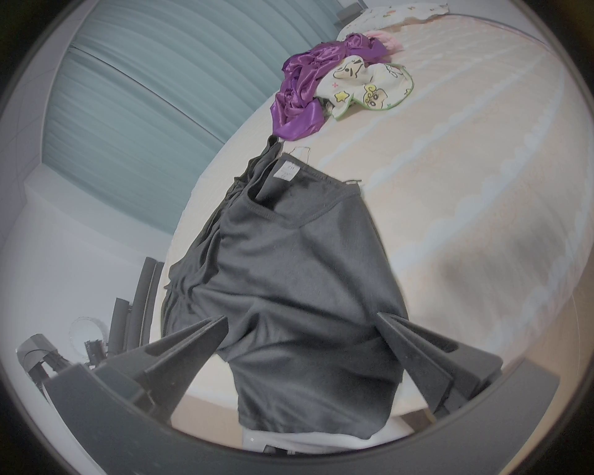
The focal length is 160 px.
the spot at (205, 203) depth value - 0.525 meters
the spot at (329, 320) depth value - 0.103 meters
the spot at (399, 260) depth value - 0.096 meters
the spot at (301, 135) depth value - 0.255 meters
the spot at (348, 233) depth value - 0.124 meters
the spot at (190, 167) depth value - 1.459 meters
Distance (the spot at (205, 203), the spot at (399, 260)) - 0.600 meters
